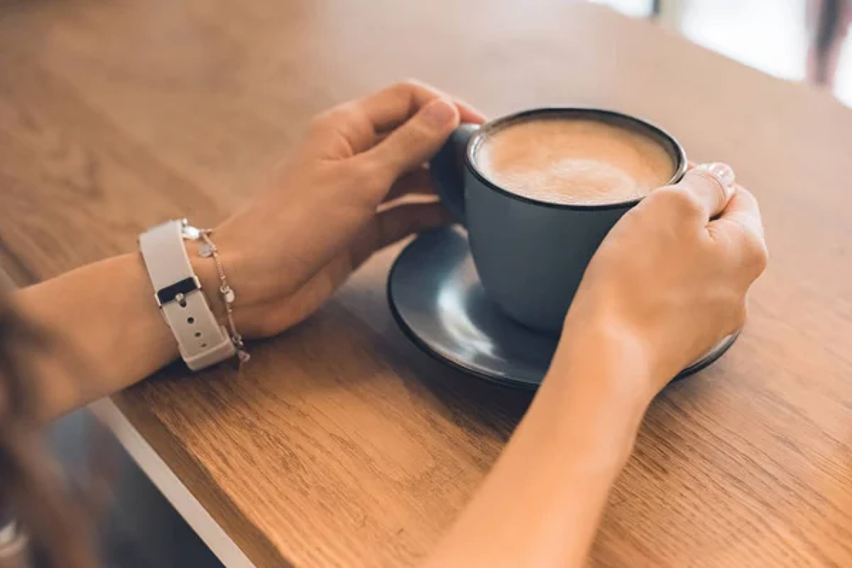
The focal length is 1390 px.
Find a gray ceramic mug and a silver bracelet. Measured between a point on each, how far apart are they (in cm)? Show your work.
Gray ceramic mug: pixel (530, 227), depth ≈ 55.5 cm
Silver bracelet: pixel (223, 291), depth ≈ 59.4 cm
Difference across the image ≈ 13.0 cm
Depth difference = 59.4 − 55.5 = 3.9 cm
Straight-line distance = √(difference across the image² + depth difference²) = √(13.0² + 3.9²) = 13.6 cm
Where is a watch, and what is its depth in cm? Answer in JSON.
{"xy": [183, 296], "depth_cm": 58.4}
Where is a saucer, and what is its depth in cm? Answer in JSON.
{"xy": [470, 315], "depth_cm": 60.6}
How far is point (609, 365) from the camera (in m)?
0.507
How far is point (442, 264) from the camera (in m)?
0.636
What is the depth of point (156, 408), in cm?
57.9
